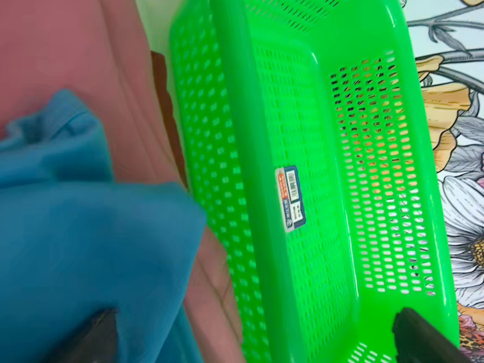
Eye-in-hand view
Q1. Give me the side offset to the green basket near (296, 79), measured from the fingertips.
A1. right 5 centimeters

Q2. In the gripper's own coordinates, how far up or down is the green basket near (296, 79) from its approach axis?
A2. up 3 centimeters

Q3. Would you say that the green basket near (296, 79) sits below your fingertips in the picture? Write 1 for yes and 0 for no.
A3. 0

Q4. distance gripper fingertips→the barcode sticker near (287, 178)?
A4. 18 centimeters

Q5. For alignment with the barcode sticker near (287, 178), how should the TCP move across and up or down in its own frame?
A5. right 3 centimeters; down 4 centimeters

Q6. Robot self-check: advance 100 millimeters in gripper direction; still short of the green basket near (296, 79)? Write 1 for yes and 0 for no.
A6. 1

